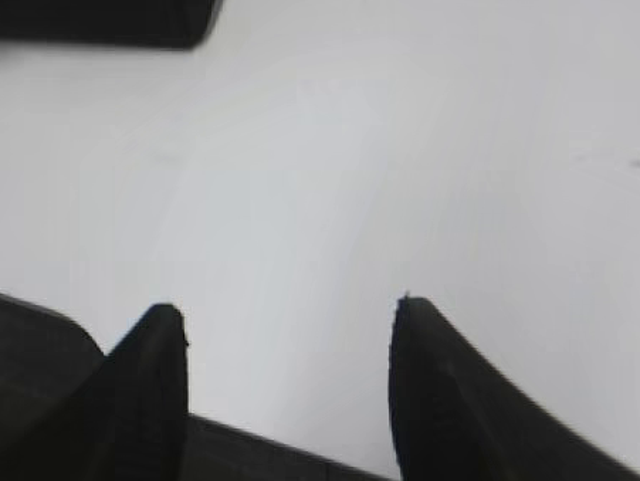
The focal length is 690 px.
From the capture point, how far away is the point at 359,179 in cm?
36.2

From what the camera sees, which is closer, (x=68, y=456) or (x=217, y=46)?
(x=68, y=456)

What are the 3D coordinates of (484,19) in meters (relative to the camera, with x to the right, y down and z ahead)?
(0.095, -0.128, 0.402)

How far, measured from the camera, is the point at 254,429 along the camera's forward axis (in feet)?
1.03

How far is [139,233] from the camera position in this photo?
1.144 feet

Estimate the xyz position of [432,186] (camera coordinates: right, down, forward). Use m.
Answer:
(0.058, -0.028, 0.362)

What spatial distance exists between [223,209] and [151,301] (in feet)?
0.19

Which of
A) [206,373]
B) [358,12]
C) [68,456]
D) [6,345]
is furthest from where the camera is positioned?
[6,345]

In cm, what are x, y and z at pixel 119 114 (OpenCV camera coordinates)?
(-10.9, -6.9, 37.3)

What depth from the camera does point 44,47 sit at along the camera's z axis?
0.39 m

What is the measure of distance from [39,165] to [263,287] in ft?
0.45

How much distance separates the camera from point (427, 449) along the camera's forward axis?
99mm

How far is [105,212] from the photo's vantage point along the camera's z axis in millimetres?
352

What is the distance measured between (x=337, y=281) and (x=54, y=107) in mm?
182

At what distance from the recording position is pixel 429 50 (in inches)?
15.48

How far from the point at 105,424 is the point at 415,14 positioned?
365mm

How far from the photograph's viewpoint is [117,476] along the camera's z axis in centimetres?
7.5

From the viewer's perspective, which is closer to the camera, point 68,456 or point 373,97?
point 68,456

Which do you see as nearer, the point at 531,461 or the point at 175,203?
the point at 531,461

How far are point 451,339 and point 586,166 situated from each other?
297 millimetres

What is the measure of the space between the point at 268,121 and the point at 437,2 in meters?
0.13

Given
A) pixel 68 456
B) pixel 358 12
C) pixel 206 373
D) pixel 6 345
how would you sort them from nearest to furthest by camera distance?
pixel 68 456, pixel 206 373, pixel 358 12, pixel 6 345

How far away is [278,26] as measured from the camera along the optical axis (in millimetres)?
397
